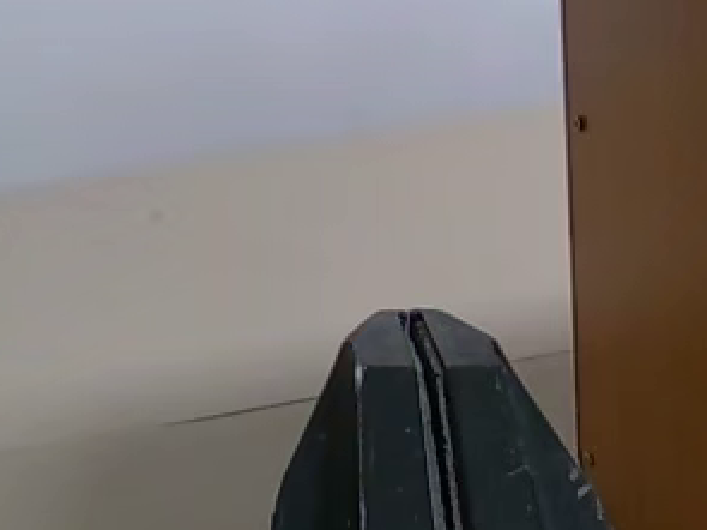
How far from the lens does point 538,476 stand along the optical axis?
0.075 meters

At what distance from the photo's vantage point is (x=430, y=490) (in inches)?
2.88

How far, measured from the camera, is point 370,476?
0.243 ft

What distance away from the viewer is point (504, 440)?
0.257 feet

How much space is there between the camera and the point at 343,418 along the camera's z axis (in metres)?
0.081
